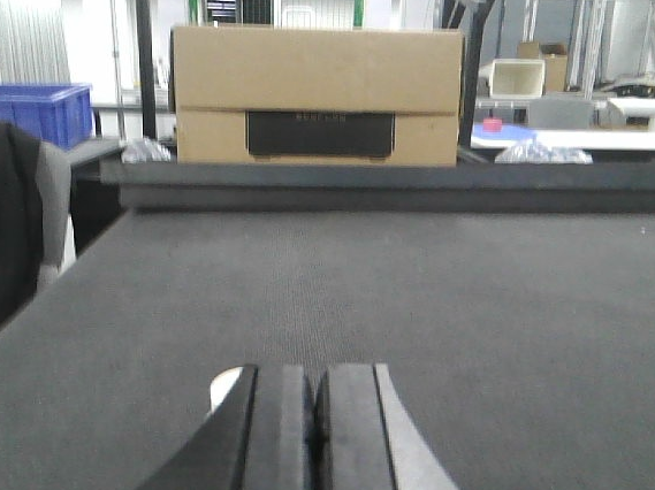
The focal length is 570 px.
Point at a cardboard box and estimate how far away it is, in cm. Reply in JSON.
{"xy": [265, 93], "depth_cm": 89.0}
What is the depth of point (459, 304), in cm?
57.6
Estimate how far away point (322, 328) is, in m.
0.519
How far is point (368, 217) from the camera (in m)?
0.892
